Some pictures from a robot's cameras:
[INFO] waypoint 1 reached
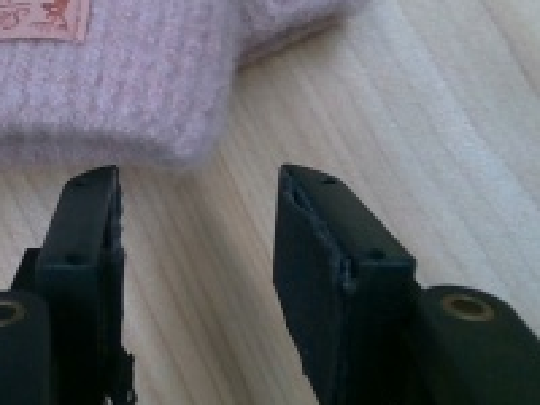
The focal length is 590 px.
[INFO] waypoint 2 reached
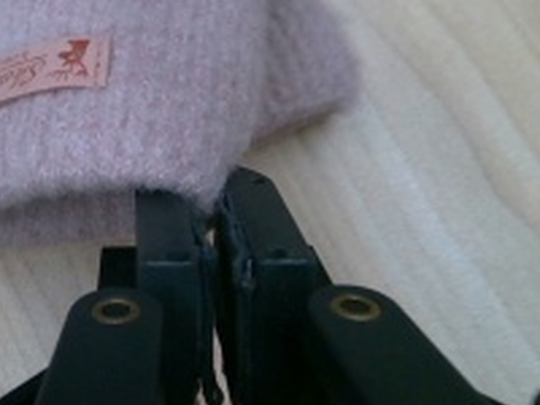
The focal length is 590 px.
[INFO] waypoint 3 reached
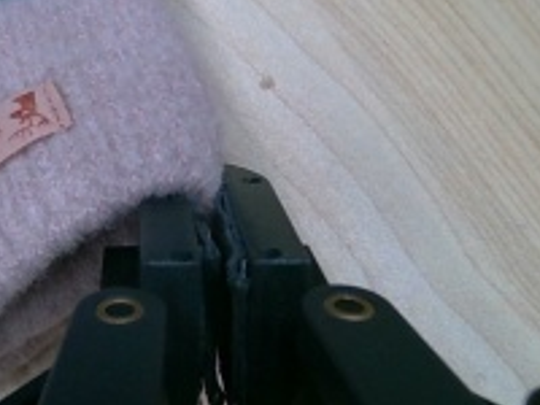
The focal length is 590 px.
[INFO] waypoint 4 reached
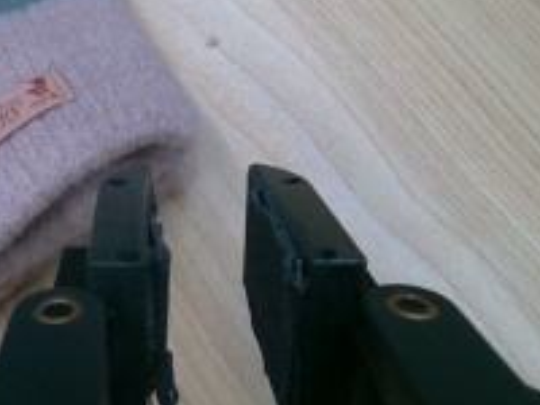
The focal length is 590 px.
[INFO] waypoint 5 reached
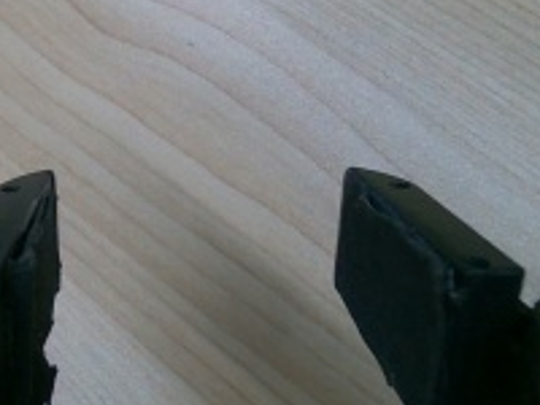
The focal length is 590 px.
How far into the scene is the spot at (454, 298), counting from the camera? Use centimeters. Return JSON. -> {"result_cm": 7.4}
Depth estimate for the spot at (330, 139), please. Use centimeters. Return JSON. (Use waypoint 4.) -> {"result_cm": 17.7}
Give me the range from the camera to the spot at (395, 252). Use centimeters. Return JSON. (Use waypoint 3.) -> {"result_cm": 16.2}
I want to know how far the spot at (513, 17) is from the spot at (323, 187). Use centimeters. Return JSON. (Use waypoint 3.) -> {"result_cm": 8.2}
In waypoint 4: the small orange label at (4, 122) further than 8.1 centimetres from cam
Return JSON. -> {"result": true}
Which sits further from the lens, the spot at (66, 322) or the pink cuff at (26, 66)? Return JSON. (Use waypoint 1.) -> {"result": "pink cuff at (26, 66)"}
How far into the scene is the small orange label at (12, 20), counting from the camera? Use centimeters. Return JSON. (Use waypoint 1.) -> {"result_cm": 10.2}
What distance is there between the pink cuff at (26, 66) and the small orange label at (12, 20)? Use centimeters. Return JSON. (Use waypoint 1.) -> {"result_cm": 1.0}
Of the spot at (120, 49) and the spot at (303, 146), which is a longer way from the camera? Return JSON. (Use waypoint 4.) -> {"result": "spot at (303, 146)"}
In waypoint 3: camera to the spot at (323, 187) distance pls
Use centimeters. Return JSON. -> {"result_cm": 16.2}
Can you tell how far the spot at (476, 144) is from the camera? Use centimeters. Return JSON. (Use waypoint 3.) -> {"result_cm": 17.5}
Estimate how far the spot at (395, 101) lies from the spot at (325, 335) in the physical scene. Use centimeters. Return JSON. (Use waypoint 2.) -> {"result_cm": 10.1}
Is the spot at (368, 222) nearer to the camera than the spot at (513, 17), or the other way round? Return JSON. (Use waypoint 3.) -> {"result": "spot at (368, 222)"}
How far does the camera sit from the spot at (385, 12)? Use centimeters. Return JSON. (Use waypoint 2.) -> {"result_cm": 16.0}
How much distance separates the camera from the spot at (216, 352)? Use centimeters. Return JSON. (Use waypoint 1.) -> {"result_cm": 13.3}
